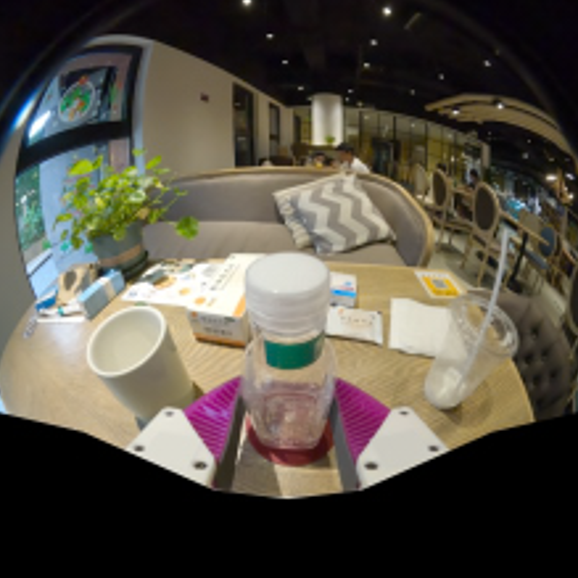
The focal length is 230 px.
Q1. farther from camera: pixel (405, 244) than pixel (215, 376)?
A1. yes

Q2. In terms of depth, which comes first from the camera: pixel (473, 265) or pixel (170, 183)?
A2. pixel (170, 183)

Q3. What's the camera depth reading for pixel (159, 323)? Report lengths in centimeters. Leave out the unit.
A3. 18.0

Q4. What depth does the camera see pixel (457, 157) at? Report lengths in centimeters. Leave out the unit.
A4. 407.4

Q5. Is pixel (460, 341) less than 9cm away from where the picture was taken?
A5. no

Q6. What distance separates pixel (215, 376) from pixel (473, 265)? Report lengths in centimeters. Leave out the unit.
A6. 297.4

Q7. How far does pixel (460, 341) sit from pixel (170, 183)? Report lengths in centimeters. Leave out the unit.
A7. 169.3

